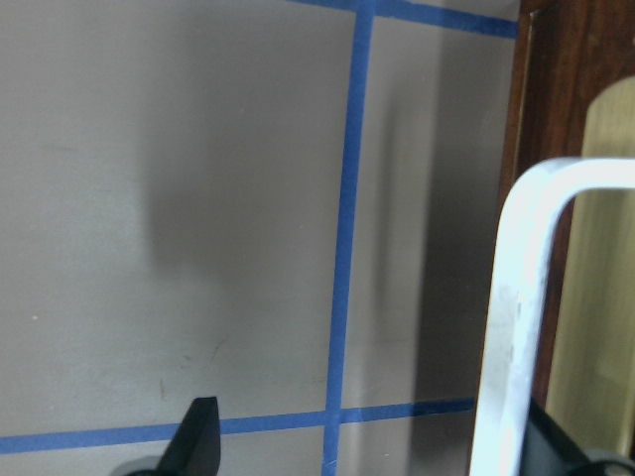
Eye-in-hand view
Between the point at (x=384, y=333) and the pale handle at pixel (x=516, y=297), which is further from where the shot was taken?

Comparing the pale handle at pixel (x=516, y=297) with the point at (x=384, y=333), the object at greater depth is the point at (x=384, y=333).

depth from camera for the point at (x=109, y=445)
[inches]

Seen from the camera, the point at (x=109, y=445) lies at a depth of 10.1 inches.

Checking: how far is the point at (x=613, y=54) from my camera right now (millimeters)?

The depth of the point at (x=613, y=54) is 209 millimeters.

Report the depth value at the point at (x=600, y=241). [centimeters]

The depth of the point at (x=600, y=241) is 16.3 centimeters.

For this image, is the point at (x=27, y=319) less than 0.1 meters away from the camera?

nope

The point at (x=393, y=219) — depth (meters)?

In camera coordinates, the point at (x=393, y=219) has a depth of 0.274 meters.

